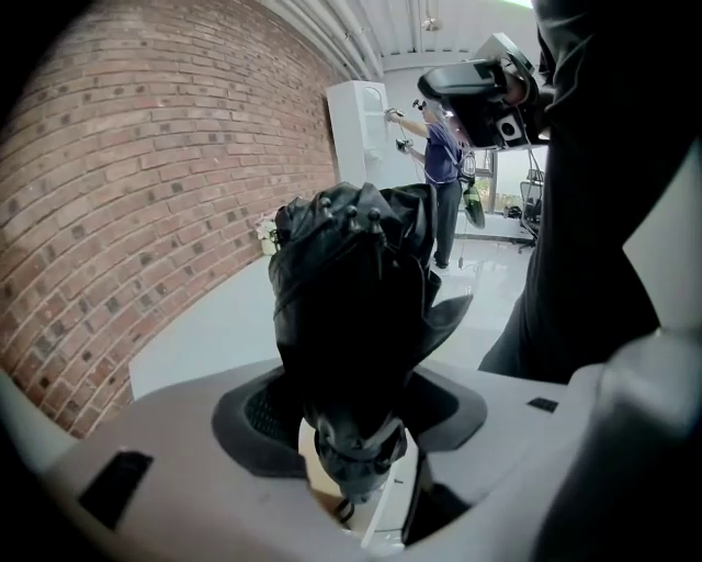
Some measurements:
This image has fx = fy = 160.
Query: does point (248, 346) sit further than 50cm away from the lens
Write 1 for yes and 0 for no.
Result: 0
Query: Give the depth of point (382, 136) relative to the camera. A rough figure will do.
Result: approximately 190cm
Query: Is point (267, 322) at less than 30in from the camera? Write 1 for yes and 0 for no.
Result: 1
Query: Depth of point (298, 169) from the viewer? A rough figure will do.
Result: approximately 96cm
